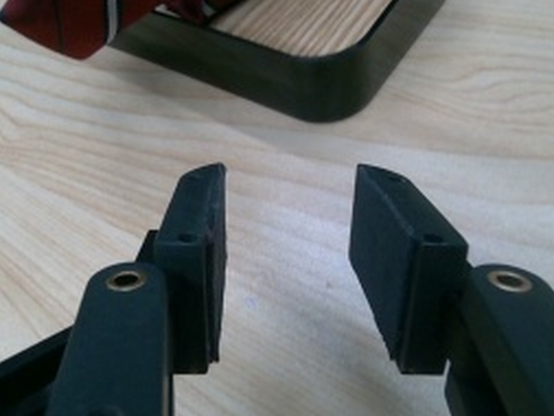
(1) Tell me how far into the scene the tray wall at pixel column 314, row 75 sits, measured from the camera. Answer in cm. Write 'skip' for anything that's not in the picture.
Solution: 14.6
